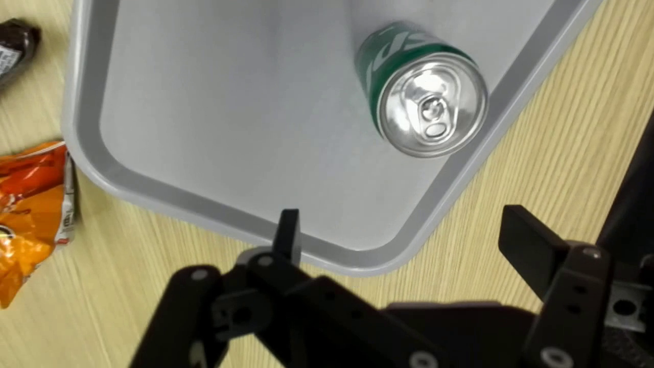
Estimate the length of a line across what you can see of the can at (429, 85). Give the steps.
Real size ~ 5.3 cm
Edges: (369, 106), (478, 69)
Size in the image = sqrt((478 - 369)**2 + (106 - 69)**2) = 115 px
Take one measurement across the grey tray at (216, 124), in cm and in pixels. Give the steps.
Real size ~ 33.0 cm
Edges: (65, 138), (500, 138)
Size in the image = 500 - 65 = 435 px
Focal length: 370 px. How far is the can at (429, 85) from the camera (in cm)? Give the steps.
Depth = focal length * real size / size in the image = 370 * 5.3 / 115 = 17.1 cm
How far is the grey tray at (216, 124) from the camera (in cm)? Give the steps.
Depth = focal length * real size / size in the image = 370 * 33.0 / 435 = 28.1 cm
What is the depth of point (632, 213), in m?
0.336
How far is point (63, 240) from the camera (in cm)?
30.5
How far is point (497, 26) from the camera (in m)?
0.259
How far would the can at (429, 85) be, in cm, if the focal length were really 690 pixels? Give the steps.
Depth = focal length * real size / size in the image = 690 * 5.3 / 115 = 31.8 cm
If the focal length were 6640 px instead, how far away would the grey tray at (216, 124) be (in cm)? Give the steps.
Depth = focal length * real size / size in the image = 6640 * 33.0 / 435 = 503.7 cm
